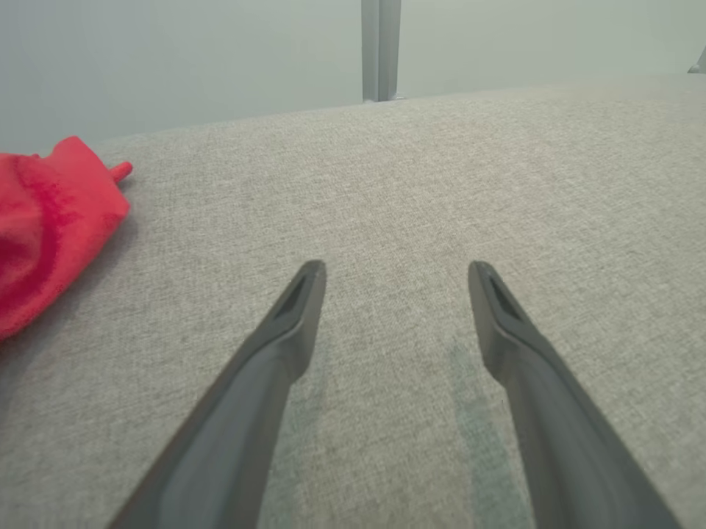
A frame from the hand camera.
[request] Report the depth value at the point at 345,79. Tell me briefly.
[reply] Depth: 0.563 metres.
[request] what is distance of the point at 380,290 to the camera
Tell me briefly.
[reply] Maybe 0.136 metres.
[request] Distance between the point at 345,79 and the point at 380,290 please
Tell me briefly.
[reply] Roughly 0.524 metres in a straight line.
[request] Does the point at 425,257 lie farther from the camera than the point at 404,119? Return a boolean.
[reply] false
